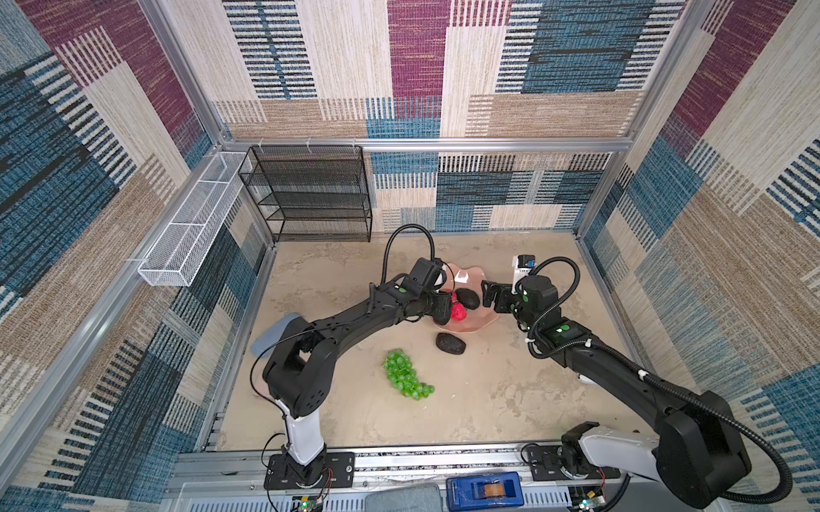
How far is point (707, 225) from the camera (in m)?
0.725
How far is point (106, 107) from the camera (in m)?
0.608
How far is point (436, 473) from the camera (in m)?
0.748
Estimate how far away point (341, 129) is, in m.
0.945
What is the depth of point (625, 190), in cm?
101.1
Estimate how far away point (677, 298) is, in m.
0.823
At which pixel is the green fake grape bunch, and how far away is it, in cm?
(400, 371), 87.0 cm
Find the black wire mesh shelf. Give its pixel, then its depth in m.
(297, 191), 1.117 m
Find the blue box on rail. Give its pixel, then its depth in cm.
(494, 490), 67.0 cm
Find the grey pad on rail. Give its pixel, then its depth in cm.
(418, 498), 68.7 cm
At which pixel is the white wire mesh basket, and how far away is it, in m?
(174, 256), 0.720 m
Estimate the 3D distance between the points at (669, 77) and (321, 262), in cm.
113.8
